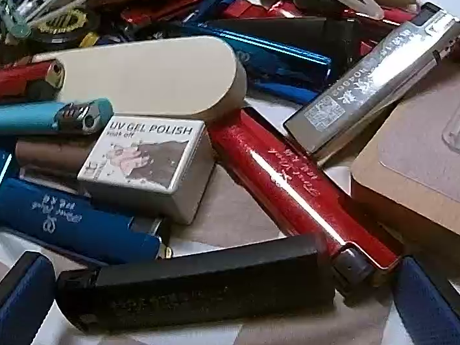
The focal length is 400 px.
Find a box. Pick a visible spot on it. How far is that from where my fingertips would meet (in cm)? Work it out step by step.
Where the fingertips would meet: at (230, 250), depth: about 12.9 cm
Box: at (148, 164), depth: about 12.7 cm
Forward = object depth - fingertip depth = 12.7 - 12.9 = -0.2 cm
Right of the fingertips: about -2.6 cm
Down from the fingertips: about -2.9 cm
Straight-line distance = sqrt(forward^2 + right^2 + down^2) = sqrt((-0.2)^2 + (-2.6)^2 + (-2.9)^2) = 3.9 cm
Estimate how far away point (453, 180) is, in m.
0.10
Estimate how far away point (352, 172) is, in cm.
11.6
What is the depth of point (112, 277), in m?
0.11
